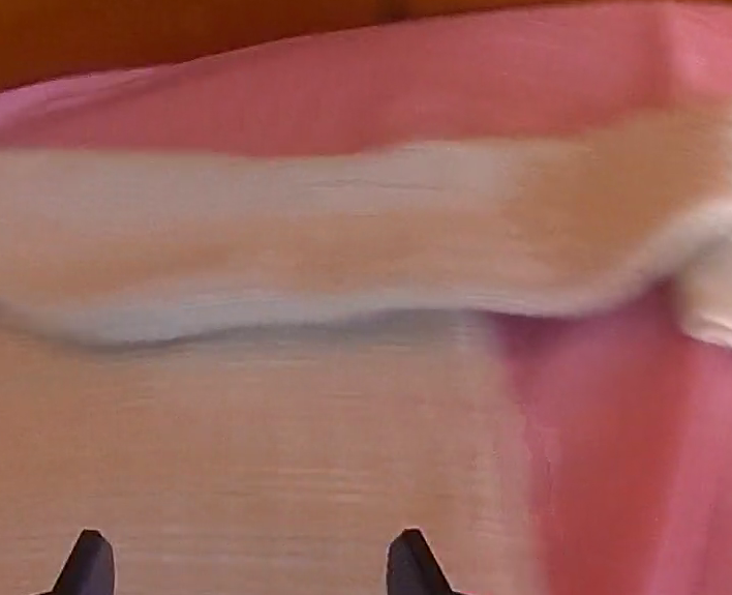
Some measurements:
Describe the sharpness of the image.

The image is soft and blurry, with streaks that suggest motion.

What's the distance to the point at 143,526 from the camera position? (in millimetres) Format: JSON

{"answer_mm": 190}

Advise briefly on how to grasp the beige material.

Pinch its raised fold gently.

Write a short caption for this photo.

A gripper hovers over pale beige fabric with a raised fold, lying on a pink surface.

